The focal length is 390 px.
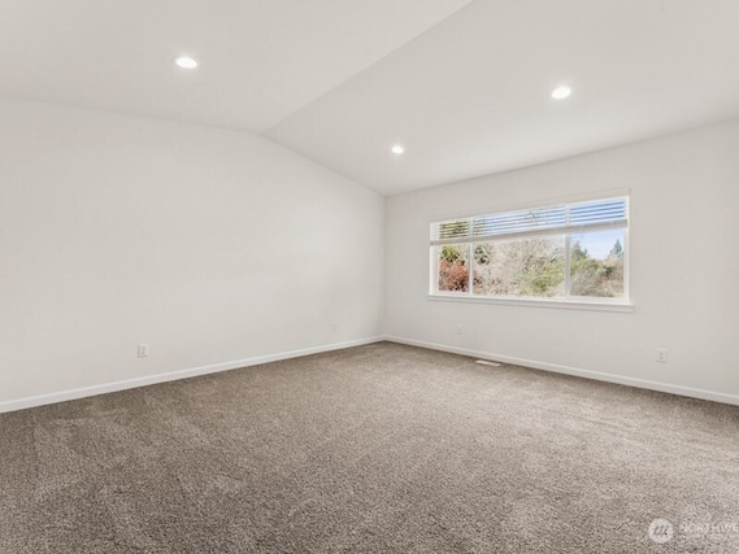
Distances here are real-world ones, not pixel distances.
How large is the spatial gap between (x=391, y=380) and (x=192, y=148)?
3.24m

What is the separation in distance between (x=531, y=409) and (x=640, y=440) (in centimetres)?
76

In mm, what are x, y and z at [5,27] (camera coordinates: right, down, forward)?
(-2193, -1503, 2311)

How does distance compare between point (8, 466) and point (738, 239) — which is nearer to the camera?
point (8, 466)

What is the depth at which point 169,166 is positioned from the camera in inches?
156

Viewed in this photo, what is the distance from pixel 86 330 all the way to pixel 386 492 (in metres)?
3.12

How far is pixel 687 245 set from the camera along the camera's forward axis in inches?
140

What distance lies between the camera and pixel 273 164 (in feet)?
15.8

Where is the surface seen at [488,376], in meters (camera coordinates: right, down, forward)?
(1.28, 1.08, 4.21)

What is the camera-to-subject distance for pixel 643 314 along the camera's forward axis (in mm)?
3807

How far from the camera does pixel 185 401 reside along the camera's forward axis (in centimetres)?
335

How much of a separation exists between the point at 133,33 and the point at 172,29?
0.25 metres

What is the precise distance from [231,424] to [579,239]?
12.9 ft

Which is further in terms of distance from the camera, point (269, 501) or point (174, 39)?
point (174, 39)

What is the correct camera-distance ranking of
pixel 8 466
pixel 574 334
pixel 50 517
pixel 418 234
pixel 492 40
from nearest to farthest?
pixel 50 517 < pixel 8 466 < pixel 492 40 < pixel 574 334 < pixel 418 234

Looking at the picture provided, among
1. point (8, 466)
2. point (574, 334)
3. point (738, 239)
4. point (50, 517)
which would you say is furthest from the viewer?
point (574, 334)

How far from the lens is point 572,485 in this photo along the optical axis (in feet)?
6.78

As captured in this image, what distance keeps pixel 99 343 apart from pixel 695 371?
5.43m

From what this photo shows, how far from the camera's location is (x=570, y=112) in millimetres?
3417

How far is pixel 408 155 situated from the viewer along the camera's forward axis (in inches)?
186

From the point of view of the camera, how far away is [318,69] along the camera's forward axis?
3.08 m

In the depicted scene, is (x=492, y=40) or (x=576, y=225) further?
(x=576, y=225)

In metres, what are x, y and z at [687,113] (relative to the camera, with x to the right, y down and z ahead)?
(2.66, -1.37, 3.30)
